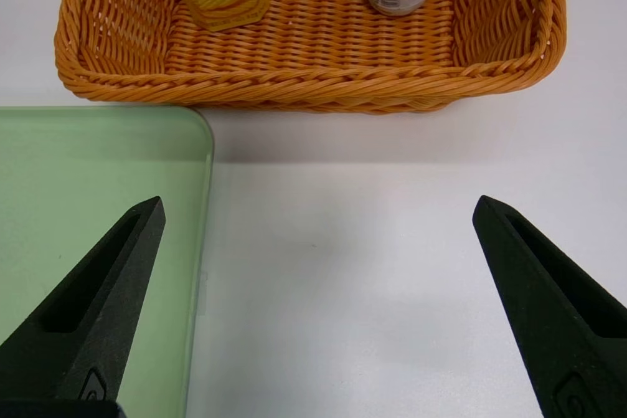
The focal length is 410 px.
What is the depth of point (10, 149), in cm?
34.1
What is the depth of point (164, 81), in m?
0.23
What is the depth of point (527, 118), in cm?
29.4
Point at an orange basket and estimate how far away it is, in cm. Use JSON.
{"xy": [327, 58], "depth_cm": 31.3}
